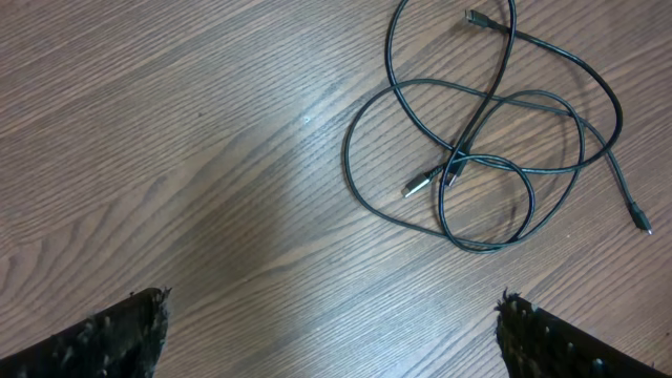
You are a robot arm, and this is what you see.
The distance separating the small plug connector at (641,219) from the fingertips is 17.0 inches.
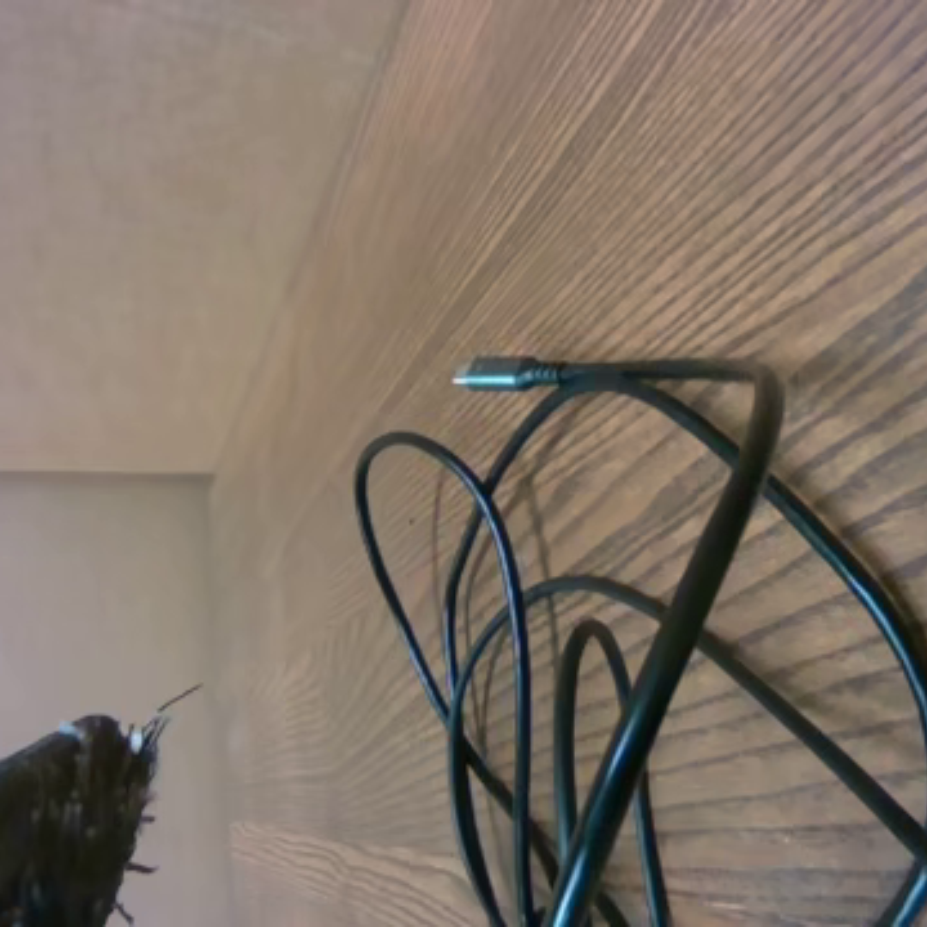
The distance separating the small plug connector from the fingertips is 7.6 inches.
